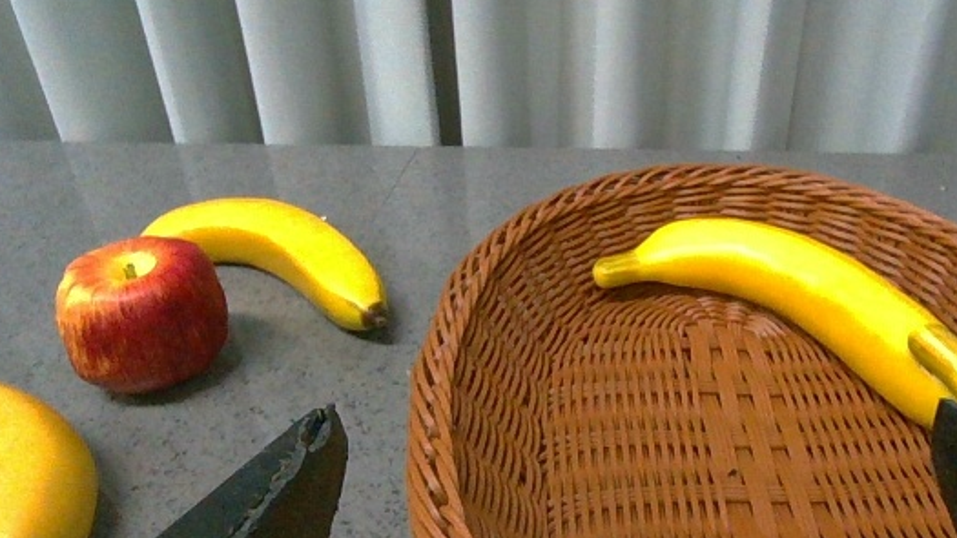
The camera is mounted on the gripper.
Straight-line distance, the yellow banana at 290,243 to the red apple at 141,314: 4 inches.
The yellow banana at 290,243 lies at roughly 16 inches from the camera.
